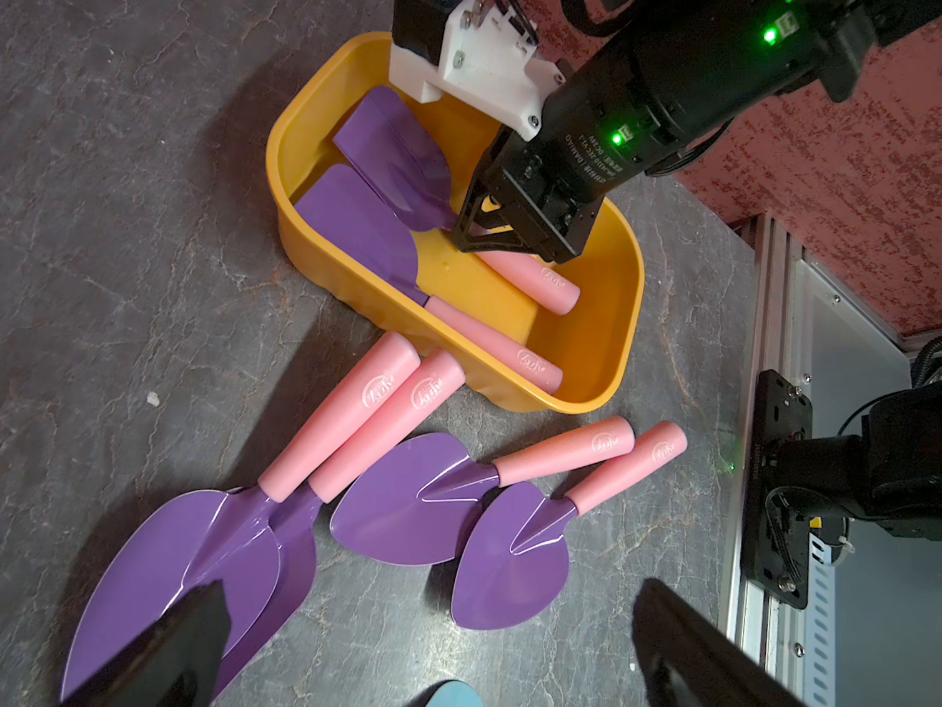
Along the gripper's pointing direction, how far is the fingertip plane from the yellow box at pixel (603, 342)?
20.6cm

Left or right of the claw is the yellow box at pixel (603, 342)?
right

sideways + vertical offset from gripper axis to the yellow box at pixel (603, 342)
right by 12.4cm / down by 3.2cm

